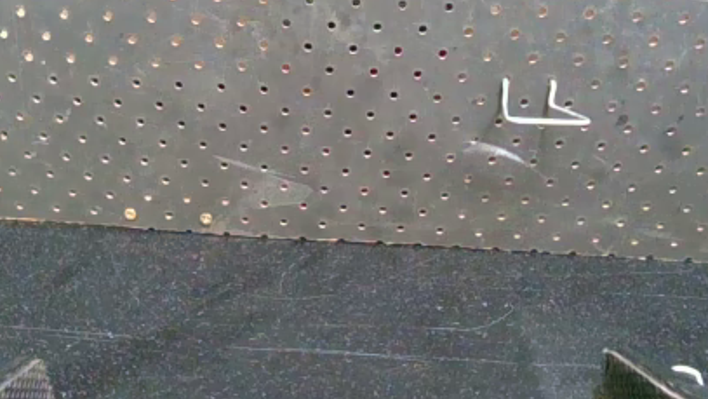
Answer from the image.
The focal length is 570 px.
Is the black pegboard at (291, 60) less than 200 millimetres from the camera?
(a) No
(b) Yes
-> a
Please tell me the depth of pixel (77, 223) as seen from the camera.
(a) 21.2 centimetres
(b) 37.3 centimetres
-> b
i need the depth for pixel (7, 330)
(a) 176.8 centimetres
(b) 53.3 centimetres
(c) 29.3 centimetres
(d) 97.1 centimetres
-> c
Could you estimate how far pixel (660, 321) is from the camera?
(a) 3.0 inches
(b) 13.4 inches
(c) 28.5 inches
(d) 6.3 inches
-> b
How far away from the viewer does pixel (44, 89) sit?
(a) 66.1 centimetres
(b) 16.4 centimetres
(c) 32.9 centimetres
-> c
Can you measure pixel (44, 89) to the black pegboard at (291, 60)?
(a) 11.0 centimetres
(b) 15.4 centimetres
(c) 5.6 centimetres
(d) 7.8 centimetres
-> b
